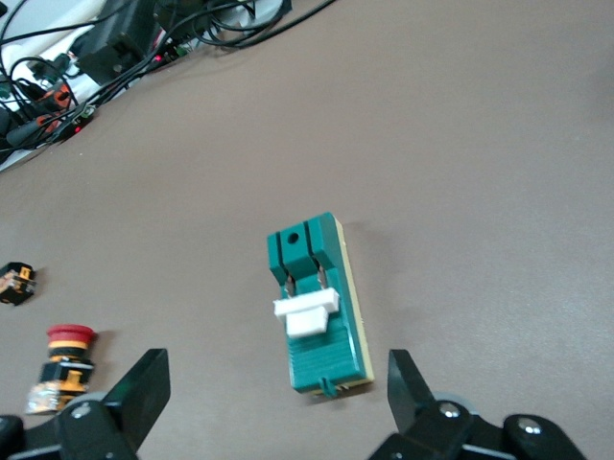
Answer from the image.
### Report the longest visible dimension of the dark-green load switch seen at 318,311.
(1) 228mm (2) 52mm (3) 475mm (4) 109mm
4

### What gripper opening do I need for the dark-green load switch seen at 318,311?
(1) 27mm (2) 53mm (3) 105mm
2

